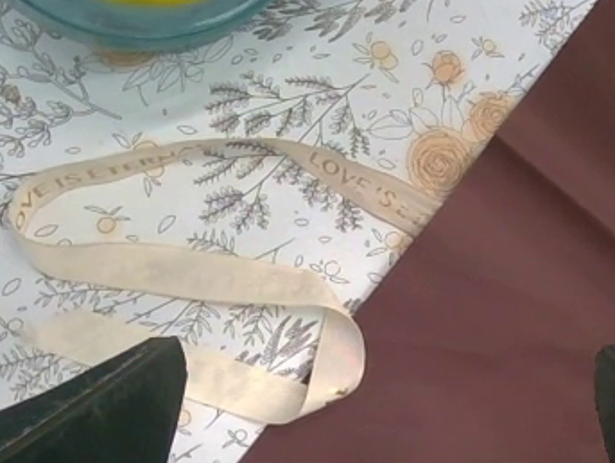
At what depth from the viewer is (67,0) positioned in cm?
30.5

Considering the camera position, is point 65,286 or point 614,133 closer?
point 65,286

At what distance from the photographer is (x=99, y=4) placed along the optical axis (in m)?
0.305

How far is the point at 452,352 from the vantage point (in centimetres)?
37.0

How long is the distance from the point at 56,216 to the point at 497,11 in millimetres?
267

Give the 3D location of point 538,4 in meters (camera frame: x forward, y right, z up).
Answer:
(0.409, 0.137, 0.134)

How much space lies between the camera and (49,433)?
9.7 centimetres

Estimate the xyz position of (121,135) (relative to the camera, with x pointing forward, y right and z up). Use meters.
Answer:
(0.379, -0.095, 0.049)

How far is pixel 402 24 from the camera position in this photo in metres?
0.400

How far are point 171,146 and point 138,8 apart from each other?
0.079 m

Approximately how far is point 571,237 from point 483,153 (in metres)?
0.069

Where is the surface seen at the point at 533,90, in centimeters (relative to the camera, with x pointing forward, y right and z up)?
(39.9, 13.1, 8.1)

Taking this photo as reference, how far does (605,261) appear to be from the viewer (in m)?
0.384

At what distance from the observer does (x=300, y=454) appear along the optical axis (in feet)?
1.168

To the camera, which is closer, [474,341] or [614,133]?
[474,341]

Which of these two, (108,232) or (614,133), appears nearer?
(108,232)

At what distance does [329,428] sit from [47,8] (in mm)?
230

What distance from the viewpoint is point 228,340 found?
0.364 metres

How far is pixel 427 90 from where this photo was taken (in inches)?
15.54

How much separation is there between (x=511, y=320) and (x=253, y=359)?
141 millimetres

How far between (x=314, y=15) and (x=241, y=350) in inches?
7.37
